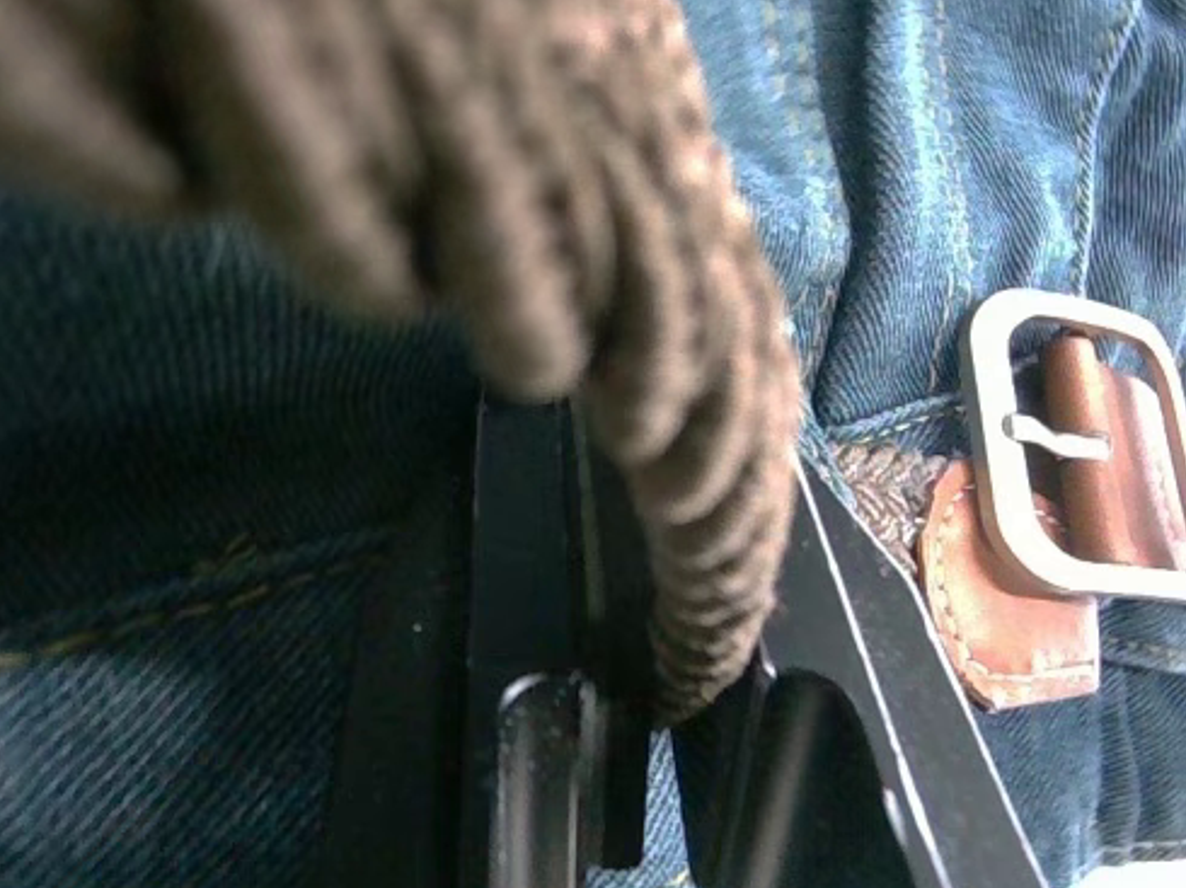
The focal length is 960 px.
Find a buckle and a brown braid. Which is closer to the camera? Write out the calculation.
Buckle: at (1005, 434), depth ≈ 10.7 cm
Brown braid: at (349, 1), depth ≈ 5.1 cm
Comparison: 5.1 < 10.7
Closer to the camera: brown braid
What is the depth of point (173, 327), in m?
0.072
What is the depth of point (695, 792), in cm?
6.5
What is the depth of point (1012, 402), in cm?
10.9
